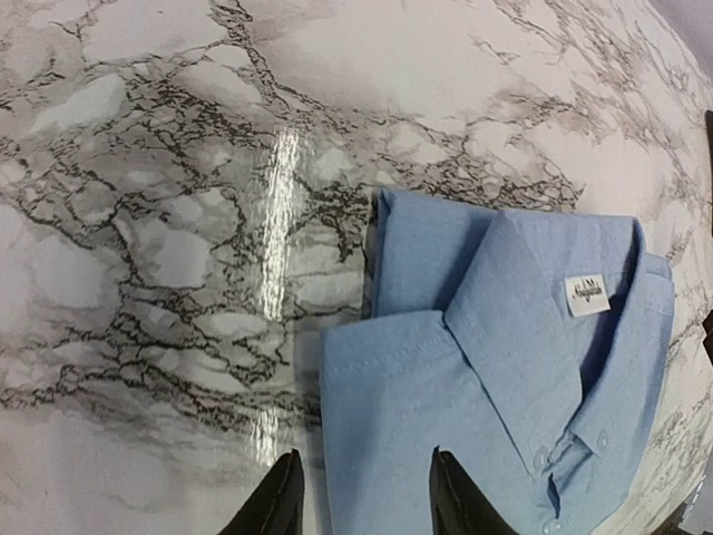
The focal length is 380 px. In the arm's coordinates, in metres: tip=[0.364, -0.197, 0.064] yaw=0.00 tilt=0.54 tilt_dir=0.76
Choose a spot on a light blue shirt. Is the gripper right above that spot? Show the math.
Light blue shirt: at (474, 362)
Going straight down, the gripper lands at: (329, 423)
Error right in the image ~ 0.057 m
Error up in the image ~ 0.015 m
Image right, in the arm's axes = (cos(yaw), sin(yaw)) = (cos(0.00), sin(0.00)) = (1.000, 0.000)
Image up, in the arm's axes = (-sin(yaw), cos(yaw)) = (0.000, 1.000)
Move = error right * image right + error up * image up = 0.057 * (1.000, 0.000) + 0.015 * (0.000, 1.000) = (0.057, 0.015) m
New position = tip + move = (0.364, -0.197) + (0.057, 0.015) = (0.421, -0.182) m
Distance to move = sqrt(0.057**2 + 0.015**2) = 0.059 m
Lined up (within 0.02 m)? 0.059 >= 0.02, so no
